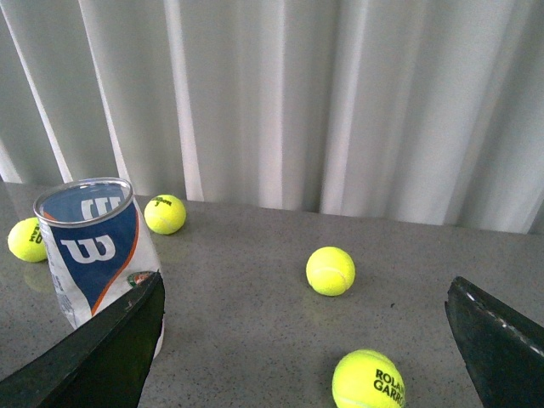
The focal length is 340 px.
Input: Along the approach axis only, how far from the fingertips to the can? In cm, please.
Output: 14.4 cm.
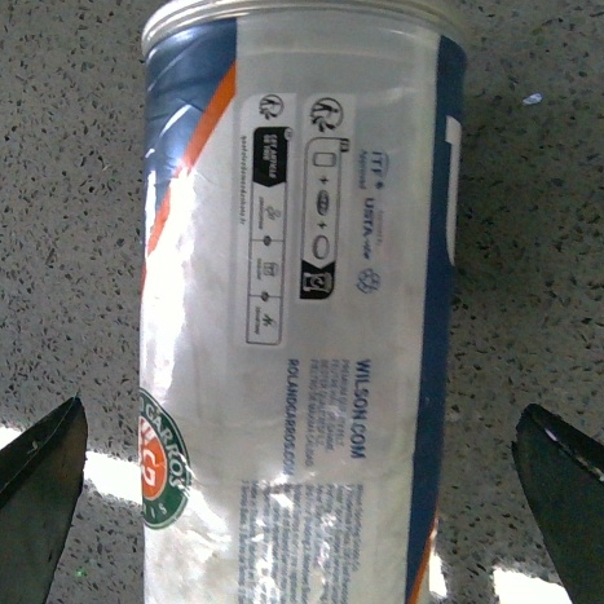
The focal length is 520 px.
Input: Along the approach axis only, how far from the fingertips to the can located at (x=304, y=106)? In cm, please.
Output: 1.7 cm.
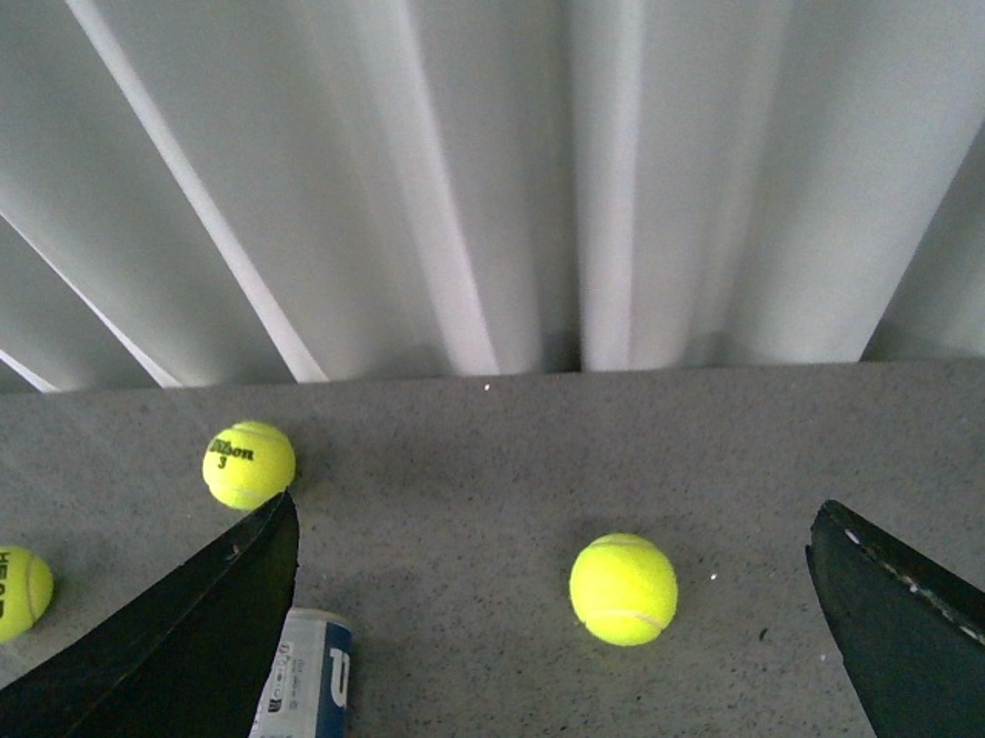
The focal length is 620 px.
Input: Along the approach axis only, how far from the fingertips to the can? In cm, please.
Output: 13.8 cm.
